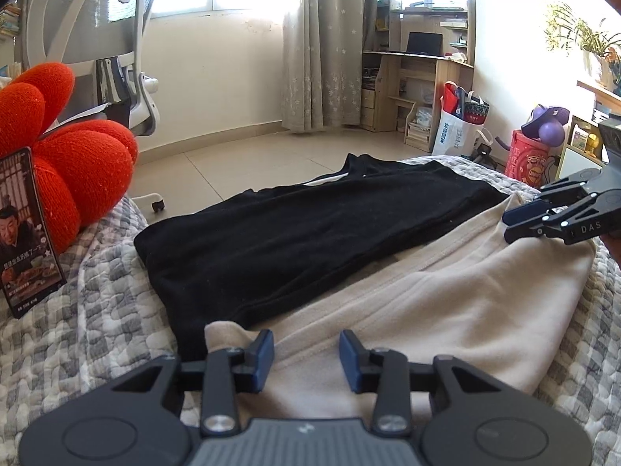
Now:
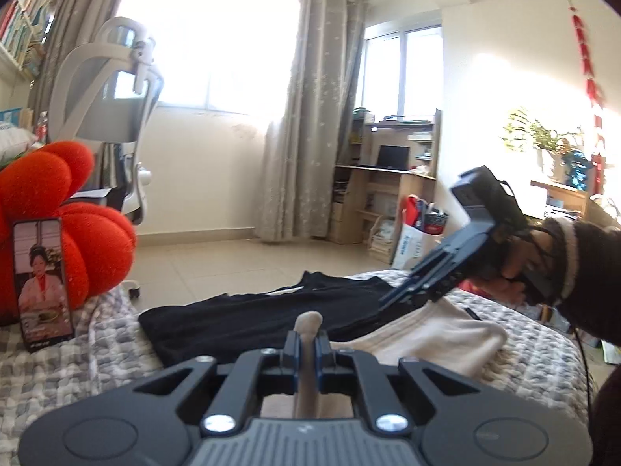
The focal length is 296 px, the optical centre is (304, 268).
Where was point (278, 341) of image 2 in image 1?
[322, 252]
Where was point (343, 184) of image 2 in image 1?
[373, 70]
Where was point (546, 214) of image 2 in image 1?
[595, 119]
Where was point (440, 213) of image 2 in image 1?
[480, 102]
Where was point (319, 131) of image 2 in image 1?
[341, 18]
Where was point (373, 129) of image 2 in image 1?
[400, 16]
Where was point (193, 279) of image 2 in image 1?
[220, 181]
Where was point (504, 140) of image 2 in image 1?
[548, 34]
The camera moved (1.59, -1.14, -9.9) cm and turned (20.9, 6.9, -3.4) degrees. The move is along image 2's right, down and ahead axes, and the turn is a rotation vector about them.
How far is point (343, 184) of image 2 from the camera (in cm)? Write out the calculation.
In image 1: (373, 70)
Lens distortion: too large to triangulate
Depth by eye: about 261.4 cm
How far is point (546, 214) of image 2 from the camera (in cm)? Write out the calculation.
In image 1: (595, 119)
Lens distortion: too large to triangulate
Depth by eye: about 122.7 cm
